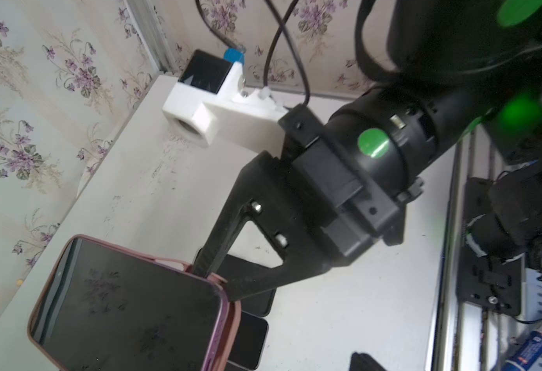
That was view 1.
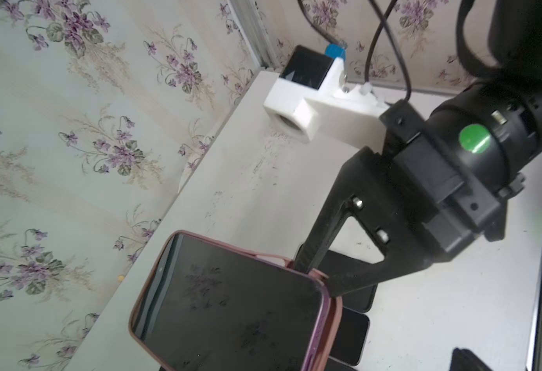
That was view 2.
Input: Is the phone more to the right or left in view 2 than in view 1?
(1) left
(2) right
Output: (2) right
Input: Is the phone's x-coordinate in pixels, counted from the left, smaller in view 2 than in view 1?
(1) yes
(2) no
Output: (2) no
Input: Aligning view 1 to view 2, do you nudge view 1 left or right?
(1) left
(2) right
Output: (2) right
